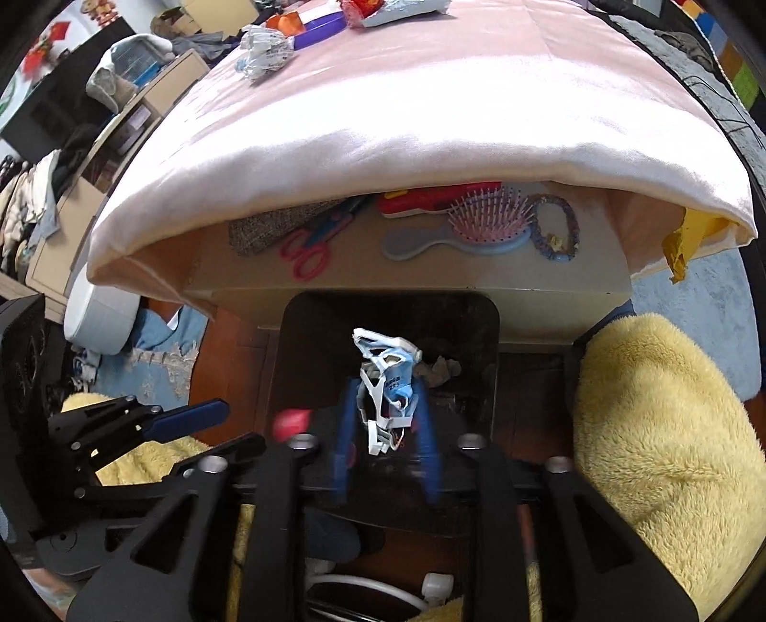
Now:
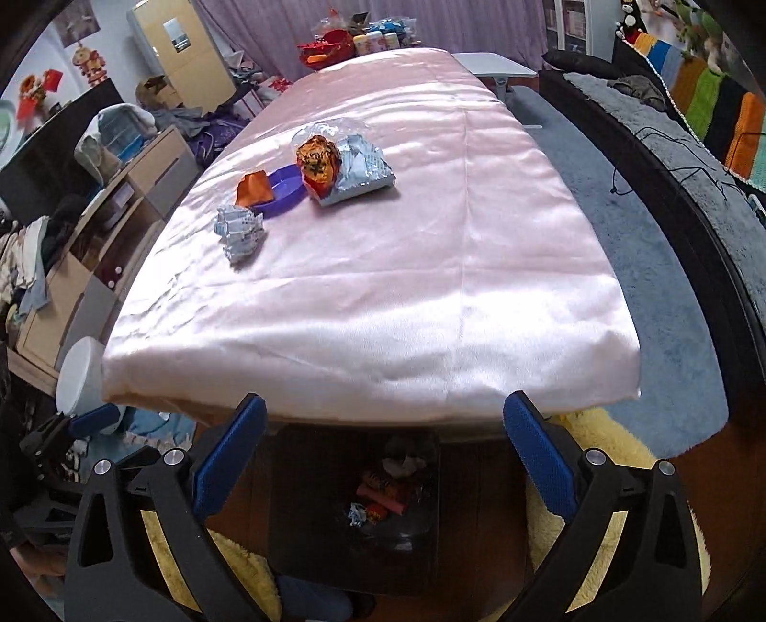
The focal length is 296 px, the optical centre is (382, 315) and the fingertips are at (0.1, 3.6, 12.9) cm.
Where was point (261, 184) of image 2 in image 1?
[293, 25]
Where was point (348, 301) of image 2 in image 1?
[404, 63]
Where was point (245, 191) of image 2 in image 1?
[275, 27]
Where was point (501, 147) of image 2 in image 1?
[560, 8]
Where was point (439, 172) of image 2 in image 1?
[496, 10]
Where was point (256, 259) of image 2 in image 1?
[284, 70]
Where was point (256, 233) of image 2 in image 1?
[285, 50]
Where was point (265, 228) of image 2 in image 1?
[296, 52]
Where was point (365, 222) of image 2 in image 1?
[417, 29]
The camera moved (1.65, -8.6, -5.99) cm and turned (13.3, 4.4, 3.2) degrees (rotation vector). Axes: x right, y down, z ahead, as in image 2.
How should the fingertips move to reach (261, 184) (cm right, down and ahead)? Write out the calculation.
Match in image 1: (293, 25)
Lens distortion: too large to triangulate
Depth ≈ 26.9 cm
Right of the camera ≈ -12.6 cm
Down from the camera ≈ -13.6 cm
Offset = (right, down, depth) − fingertips = (-12.6, -13.6, 26.9) − (0.1, 3.6, 12.9) = (-12.7, -17.2, 14.0) cm
Between the fingers? no
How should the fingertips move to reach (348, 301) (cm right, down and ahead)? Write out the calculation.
Match in image 1: (404, 63)
Lens distortion: too large to triangulate
Depth ≈ 18.9 cm
Right of the camera = (x − centre x) × depth / focal length = (348 − 382) × 18.9 / 296 = -2.2 cm
Down from the camera = (y − centre y) × depth / focal length = (301 − 315) × 18.9 / 296 = -0.9 cm
Offset = (right, down, depth) − fingertips = (-2.2, -0.9, 18.9) − (0.1, 3.6, 12.9) = (-2.3, -4.5, 6.0) cm
Between the fingers? no
